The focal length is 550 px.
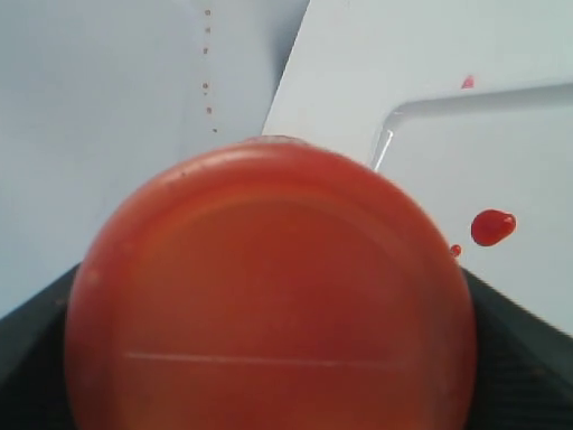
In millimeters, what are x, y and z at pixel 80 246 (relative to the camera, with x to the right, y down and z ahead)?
(-207, 32, 548)

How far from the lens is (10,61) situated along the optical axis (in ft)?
1.624

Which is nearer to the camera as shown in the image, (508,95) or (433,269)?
(433,269)

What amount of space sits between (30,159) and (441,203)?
0.379 metres

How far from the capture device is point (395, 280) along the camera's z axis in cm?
8.8

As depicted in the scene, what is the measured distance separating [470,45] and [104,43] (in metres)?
0.347

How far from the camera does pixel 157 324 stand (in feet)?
0.281

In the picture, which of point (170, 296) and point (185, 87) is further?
point (185, 87)

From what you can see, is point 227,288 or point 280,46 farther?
point 280,46

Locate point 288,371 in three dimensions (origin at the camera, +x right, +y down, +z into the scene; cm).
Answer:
(0.0, 2.4, 8.7)

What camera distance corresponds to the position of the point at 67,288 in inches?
3.91

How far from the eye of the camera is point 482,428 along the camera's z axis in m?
0.094

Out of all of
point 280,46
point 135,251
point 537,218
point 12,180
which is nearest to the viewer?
point 135,251

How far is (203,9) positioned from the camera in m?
0.610

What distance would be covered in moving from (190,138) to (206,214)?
1.792 feet

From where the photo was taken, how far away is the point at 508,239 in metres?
0.380

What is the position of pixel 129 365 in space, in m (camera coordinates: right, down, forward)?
(-0.024, 0.023, 0.086)

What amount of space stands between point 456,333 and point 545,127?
34.1cm

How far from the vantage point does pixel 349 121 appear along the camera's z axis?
557 millimetres

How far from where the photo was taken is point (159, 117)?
58.8cm

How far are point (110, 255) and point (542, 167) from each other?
14.00 inches

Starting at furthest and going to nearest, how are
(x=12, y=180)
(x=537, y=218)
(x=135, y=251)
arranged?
(x=12, y=180)
(x=537, y=218)
(x=135, y=251)

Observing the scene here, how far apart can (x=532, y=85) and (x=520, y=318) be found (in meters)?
0.356
